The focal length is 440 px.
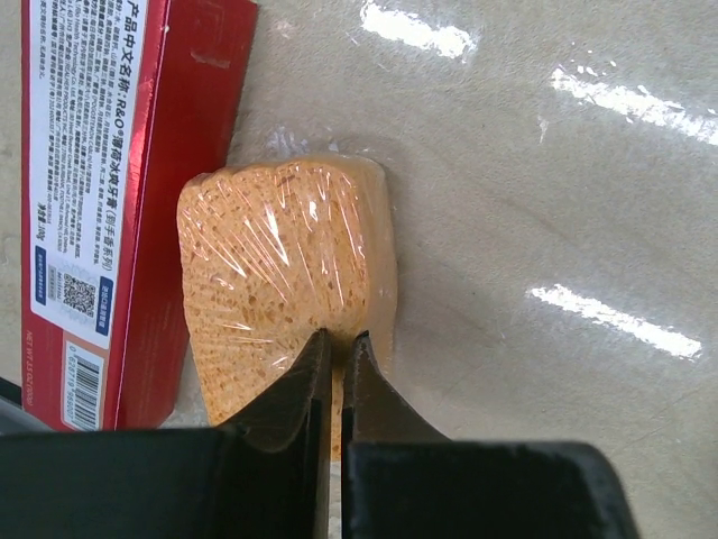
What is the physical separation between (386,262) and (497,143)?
0.053m

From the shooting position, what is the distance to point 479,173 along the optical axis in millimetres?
145

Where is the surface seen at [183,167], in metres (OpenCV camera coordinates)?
(-0.062, -0.035, 0.147)

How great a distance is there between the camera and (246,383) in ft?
0.496

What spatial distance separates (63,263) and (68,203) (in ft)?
0.075

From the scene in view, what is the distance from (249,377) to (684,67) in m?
0.163

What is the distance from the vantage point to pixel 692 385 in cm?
14.7

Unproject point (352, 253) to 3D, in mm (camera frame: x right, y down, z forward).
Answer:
(-4, -6, 129)

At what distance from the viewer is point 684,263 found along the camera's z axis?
0.448 ft

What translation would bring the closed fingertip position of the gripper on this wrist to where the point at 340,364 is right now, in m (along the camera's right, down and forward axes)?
(0.000, 0.004, -0.011)

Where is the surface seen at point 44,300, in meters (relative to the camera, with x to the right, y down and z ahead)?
(-0.119, 0.010, 0.159)

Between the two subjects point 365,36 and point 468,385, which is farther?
point 468,385

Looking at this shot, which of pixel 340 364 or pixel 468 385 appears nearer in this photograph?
pixel 340 364

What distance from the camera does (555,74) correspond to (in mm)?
131

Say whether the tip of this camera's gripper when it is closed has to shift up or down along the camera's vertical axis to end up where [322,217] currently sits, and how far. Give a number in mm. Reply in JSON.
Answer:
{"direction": "up", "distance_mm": 41}

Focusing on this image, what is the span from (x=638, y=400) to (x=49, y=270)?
21.5 cm

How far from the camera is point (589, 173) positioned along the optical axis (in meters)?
0.136

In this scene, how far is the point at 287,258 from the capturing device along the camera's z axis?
0.134 m

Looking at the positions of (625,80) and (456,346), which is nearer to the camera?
(625,80)

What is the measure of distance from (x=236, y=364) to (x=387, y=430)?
0.091 meters

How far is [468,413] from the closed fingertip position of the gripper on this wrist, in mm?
63

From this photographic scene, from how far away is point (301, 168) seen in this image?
12.8 centimetres

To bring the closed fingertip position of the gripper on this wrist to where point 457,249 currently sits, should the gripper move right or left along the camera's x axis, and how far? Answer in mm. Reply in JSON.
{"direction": "right", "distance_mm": 40}

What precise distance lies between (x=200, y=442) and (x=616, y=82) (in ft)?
0.473

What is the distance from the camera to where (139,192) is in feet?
0.447
